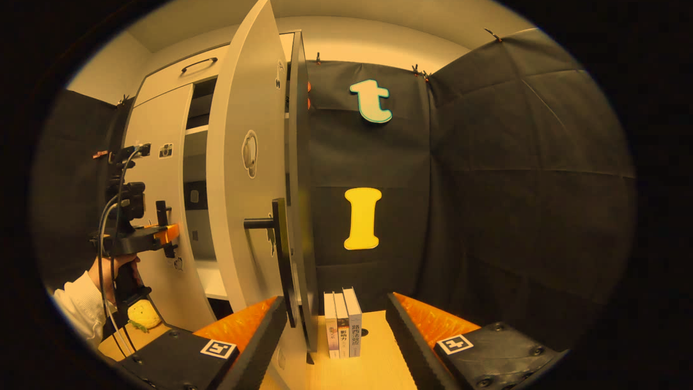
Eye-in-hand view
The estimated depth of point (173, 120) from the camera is 12.9in.
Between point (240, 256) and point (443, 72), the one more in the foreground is point (240, 256).
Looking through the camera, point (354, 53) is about 36.7in away.
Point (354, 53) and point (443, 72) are 20.3in apart.
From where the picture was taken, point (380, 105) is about 37.1in away.
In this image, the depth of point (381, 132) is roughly 37.4in.
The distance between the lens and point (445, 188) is 35.9in.
